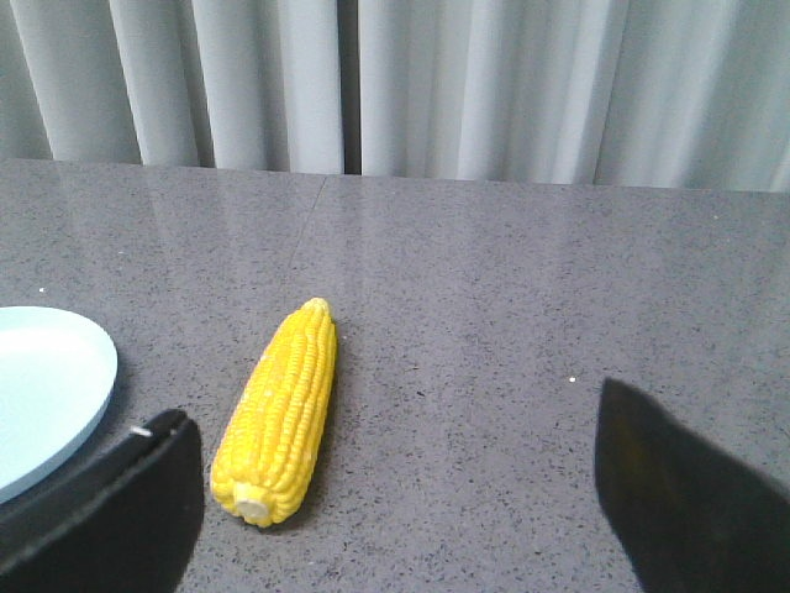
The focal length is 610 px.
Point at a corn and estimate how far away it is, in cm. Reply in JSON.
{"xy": [264, 462], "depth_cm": 30.5}
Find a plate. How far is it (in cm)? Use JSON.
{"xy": [58, 358], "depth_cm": 42.4}
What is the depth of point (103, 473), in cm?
8.8
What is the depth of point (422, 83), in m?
0.67
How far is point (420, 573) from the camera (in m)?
0.30
